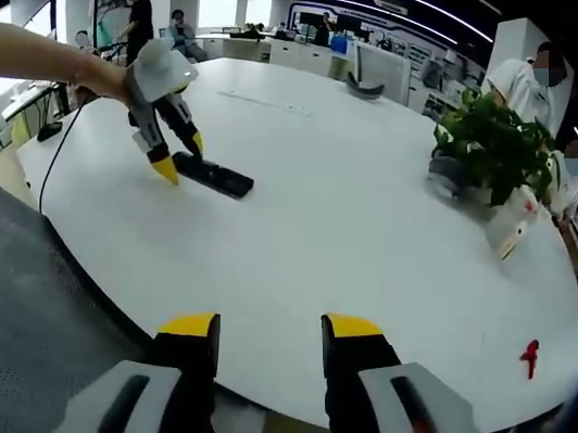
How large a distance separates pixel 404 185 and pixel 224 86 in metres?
0.64

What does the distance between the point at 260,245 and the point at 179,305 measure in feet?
0.39

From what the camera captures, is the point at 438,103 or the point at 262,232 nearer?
the point at 262,232

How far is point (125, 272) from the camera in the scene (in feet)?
0.68

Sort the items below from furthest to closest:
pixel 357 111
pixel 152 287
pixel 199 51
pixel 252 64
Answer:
pixel 199 51
pixel 252 64
pixel 357 111
pixel 152 287

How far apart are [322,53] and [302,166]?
8.539 ft

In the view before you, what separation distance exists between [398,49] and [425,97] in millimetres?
3295

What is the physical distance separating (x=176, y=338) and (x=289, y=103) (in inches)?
25.60

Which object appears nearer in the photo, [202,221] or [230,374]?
[230,374]

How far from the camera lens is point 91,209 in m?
0.25

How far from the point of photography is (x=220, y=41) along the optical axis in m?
2.38

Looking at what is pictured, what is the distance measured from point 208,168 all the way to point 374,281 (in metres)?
0.29

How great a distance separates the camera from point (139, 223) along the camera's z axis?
25.5 centimetres

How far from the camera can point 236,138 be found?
0.43 metres

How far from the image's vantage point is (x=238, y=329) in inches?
7.85

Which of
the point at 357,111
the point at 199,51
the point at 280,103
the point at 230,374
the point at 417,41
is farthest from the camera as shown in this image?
the point at 417,41

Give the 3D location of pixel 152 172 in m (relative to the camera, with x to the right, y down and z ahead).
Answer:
(-0.225, -0.073, 0.322)

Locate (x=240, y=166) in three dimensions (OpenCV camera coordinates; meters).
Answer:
(-0.080, -0.083, 0.365)

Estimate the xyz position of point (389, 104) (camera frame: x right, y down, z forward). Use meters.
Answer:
(0.448, -0.481, 0.835)

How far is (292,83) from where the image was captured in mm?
774

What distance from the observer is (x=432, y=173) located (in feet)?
1.41

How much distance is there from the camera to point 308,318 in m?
0.22

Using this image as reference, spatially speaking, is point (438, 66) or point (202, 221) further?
point (438, 66)
